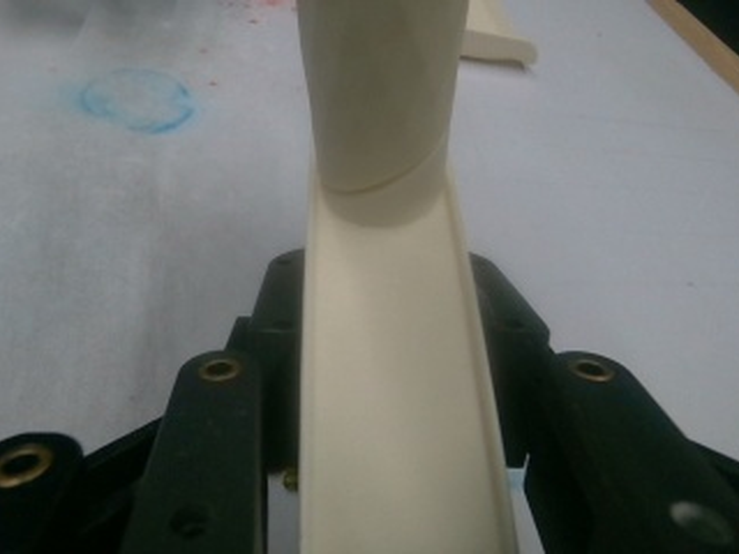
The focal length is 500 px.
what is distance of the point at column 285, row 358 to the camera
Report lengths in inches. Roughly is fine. roughly 3 in
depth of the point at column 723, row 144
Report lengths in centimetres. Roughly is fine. roughly 32 cm
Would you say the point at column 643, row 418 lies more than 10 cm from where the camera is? nope
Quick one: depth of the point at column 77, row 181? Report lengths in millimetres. roughly 179 mm
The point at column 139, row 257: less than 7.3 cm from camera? nope
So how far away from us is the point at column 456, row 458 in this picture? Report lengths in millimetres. roughly 70 mm
